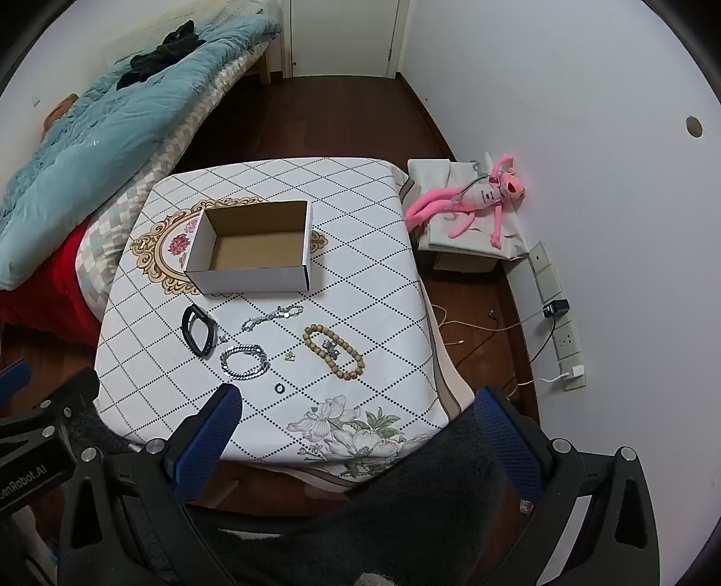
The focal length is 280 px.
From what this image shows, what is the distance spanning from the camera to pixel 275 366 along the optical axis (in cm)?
36.5

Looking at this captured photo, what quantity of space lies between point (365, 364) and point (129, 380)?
1.261 feet

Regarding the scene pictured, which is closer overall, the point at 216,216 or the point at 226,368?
the point at 226,368

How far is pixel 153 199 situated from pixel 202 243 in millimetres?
280

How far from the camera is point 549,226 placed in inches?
25.33

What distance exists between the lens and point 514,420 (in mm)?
78

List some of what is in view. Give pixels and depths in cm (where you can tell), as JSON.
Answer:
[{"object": "wooden bead bracelet", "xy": [334, 350]}, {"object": "black watch band", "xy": [197, 330]}, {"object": "thick silver bracelet", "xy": [246, 356]}, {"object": "dark fuzzy garment", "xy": [406, 510]}, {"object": "empty cardboard box", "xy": [253, 253], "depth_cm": 43.2}, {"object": "thin silver chain", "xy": [273, 317]}]

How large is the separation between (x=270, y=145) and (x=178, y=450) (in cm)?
151.8

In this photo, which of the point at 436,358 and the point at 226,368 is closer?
the point at 226,368

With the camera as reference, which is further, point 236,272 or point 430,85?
point 430,85

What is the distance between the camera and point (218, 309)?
389 mm

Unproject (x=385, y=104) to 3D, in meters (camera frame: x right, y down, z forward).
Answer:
(0.189, -1.367, 1.519)

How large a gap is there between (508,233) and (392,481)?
81.6cm

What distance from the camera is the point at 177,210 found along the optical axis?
1.526 ft

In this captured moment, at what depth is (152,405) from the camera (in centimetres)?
31.6

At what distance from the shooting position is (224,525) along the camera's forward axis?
0.28 metres

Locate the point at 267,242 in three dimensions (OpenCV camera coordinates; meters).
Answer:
(-0.152, -0.107, 0.442)

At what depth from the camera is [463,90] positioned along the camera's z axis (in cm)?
92.3
